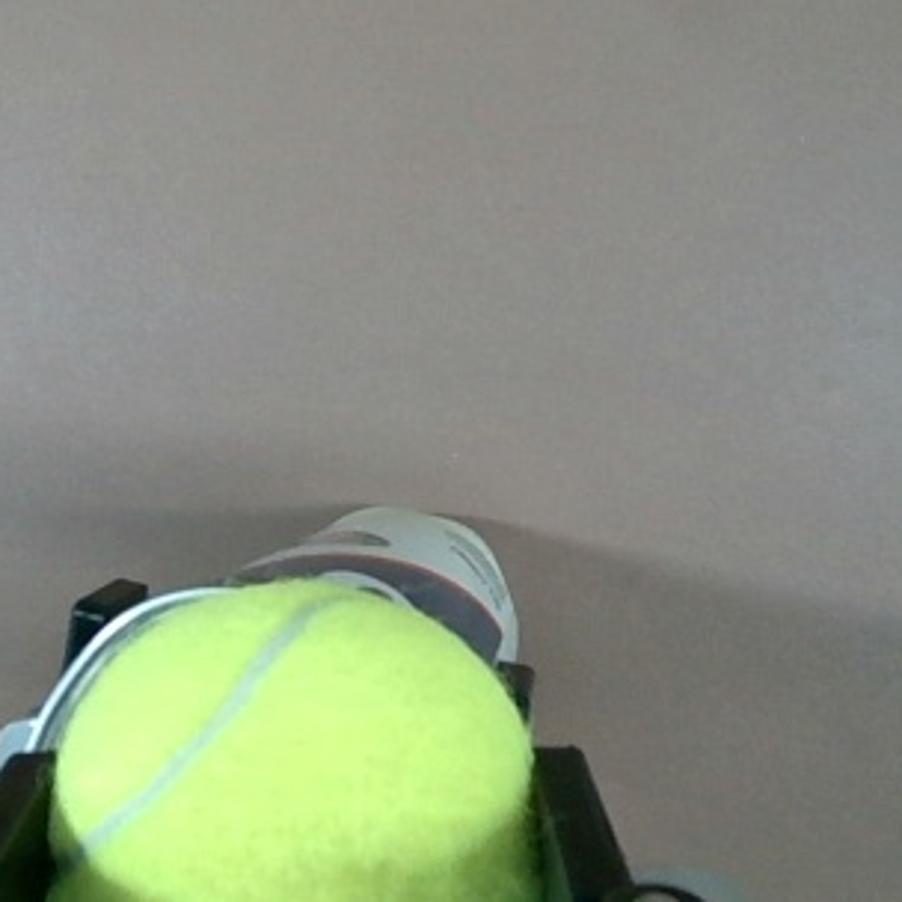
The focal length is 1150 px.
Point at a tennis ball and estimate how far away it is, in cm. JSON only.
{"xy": [295, 841], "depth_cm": 12.1}
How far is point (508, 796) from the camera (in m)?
0.132
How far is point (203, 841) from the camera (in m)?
0.122
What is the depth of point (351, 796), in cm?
12.3
